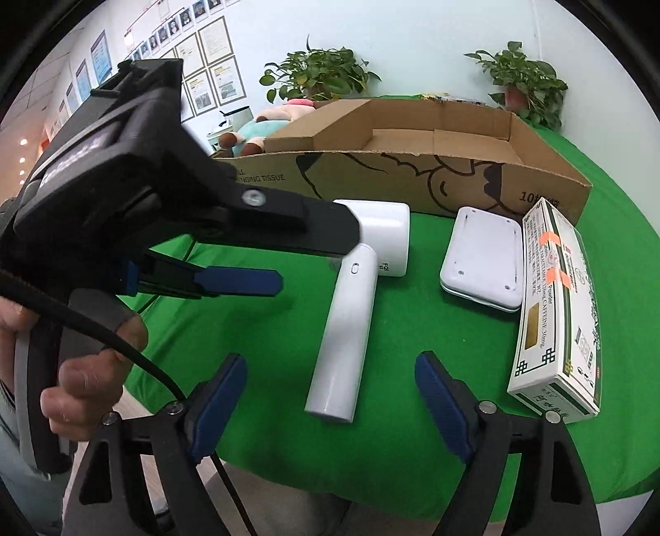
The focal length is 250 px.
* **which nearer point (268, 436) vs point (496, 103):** Point (268, 436).
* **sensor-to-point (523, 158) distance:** 28 centimetres.
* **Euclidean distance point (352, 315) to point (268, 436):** 8 centimetres.
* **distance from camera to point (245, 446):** 12 centimetres.
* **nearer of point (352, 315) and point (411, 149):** Point (352, 315).
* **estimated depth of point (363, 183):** 24 centimetres.
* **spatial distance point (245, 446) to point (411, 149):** 43 centimetres.
